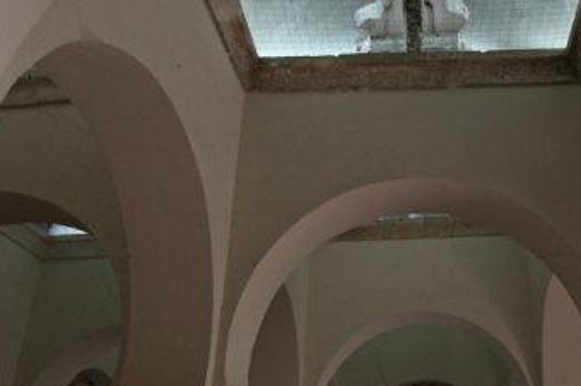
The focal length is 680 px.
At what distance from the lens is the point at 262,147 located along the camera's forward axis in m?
5.14

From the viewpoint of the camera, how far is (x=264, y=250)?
4.73 meters

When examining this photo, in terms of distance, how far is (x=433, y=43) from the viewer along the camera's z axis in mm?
5567

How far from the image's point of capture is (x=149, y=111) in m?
4.08

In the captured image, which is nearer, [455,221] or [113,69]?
[113,69]

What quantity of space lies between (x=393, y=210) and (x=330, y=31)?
1584 millimetres

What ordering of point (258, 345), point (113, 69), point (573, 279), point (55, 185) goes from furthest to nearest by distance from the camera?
point (258, 345) > point (55, 185) > point (573, 279) > point (113, 69)

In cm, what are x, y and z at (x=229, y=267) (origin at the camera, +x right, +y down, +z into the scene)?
(-37, 50, 470)

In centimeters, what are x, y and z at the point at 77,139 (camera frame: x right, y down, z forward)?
(-154, -39, 564)

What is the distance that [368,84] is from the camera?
517 cm

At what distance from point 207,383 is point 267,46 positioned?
2732mm

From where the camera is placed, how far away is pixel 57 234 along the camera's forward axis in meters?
8.53

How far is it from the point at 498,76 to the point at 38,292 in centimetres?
581

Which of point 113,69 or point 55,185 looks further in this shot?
point 55,185

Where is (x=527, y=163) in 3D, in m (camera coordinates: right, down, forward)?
(1.70, -0.22, 4.70)

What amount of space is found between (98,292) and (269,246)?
4017 millimetres

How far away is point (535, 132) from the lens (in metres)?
4.81

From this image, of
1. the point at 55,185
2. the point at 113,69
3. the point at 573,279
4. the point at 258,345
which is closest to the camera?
the point at 113,69

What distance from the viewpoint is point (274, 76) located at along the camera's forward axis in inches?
211

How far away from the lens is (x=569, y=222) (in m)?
4.39

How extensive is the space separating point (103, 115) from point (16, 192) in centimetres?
179

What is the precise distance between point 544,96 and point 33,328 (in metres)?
6.08

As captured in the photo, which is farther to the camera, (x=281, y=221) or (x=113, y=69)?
(x=281, y=221)
